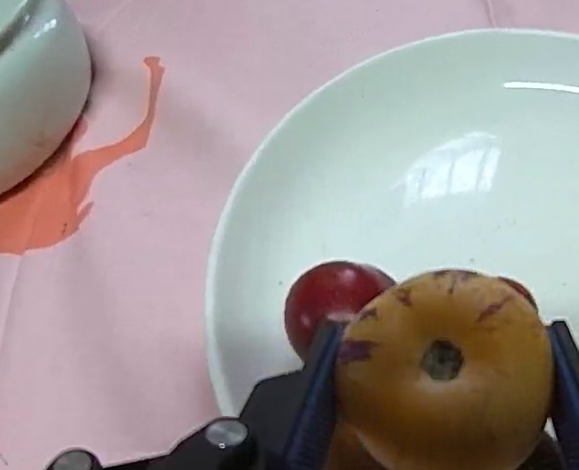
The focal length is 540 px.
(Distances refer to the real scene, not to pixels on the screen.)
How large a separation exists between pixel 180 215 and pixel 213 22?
0.468 ft

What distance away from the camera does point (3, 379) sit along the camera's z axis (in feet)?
0.690

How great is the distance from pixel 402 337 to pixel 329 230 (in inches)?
4.65

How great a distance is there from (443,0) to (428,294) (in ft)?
0.815

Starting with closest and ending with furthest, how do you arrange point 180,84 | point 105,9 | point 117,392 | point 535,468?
point 535,468
point 117,392
point 180,84
point 105,9

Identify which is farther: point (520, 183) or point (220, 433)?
point (520, 183)

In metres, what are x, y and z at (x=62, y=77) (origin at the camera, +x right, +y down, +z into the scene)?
(-0.130, -0.081, 0.268)

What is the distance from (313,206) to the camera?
21.8 cm

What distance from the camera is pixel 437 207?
0.214 m

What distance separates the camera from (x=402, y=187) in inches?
8.73

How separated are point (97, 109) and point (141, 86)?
0.102 ft

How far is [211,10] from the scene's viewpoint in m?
0.323

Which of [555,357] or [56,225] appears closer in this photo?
[555,357]

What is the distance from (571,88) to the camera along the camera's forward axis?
224 mm

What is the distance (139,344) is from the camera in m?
0.206

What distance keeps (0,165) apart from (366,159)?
19.4 cm

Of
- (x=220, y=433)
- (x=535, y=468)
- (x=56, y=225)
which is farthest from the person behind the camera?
(x=56, y=225)

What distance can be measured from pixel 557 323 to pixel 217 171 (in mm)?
178

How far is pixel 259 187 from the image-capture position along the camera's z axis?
8.17 inches

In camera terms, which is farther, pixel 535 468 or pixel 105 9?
pixel 105 9

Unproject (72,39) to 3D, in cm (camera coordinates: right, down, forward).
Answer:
(-13.1, -10.5, 27.7)

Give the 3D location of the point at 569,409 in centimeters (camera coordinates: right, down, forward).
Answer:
(4.9, 3.3, 8.4)

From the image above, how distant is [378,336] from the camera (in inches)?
3.98
